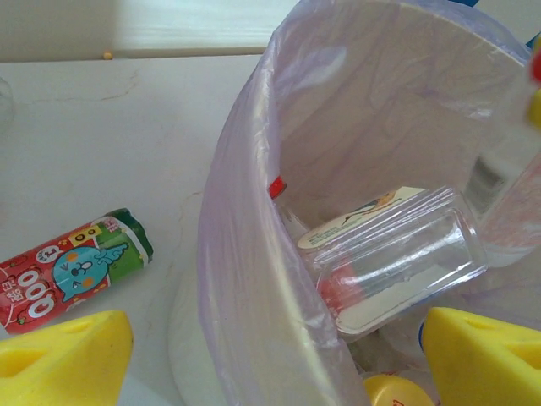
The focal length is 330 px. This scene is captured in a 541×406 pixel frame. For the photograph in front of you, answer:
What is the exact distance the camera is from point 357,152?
0.280m

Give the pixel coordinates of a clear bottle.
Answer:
(505, 182)

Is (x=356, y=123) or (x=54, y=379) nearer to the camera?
(x=54, y=379)

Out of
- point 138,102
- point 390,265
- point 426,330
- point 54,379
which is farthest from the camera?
point 138,102

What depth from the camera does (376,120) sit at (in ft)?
0.826

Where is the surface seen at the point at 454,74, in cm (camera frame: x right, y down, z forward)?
(12.3, -8.6, 22.1)

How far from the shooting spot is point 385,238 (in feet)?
0.604

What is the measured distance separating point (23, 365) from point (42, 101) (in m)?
0.415

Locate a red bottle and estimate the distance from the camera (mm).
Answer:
(77, 271), 271 mm

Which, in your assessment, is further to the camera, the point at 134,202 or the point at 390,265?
the point at 134,202

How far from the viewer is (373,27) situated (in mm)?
180

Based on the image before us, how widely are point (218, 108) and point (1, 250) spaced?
1.038ft

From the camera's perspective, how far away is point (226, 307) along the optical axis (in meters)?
0.101

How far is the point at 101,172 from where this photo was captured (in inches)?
14.89

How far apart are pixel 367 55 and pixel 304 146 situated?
0.081 m

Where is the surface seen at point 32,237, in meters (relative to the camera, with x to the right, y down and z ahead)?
(-0.232, 0.034, 0.320)

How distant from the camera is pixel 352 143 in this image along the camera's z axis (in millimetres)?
270

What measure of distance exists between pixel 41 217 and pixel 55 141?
9.5cm

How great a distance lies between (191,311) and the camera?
0.347 meters
